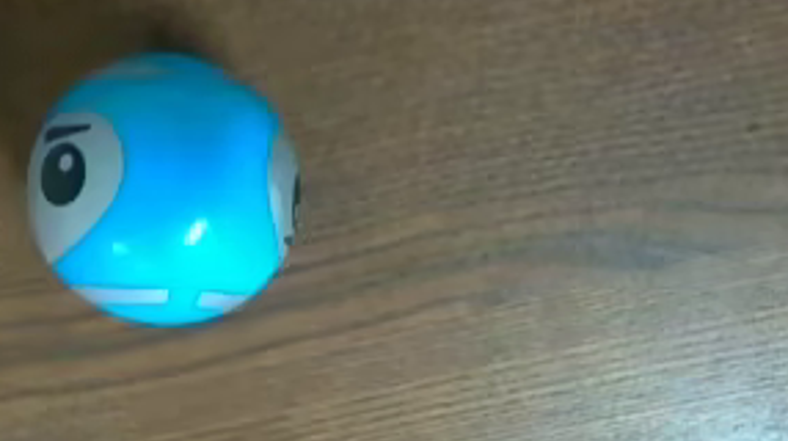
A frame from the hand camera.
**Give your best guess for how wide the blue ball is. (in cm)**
About 5.7 centimetres across.

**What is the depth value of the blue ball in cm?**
Close to 17.7 centimetres.

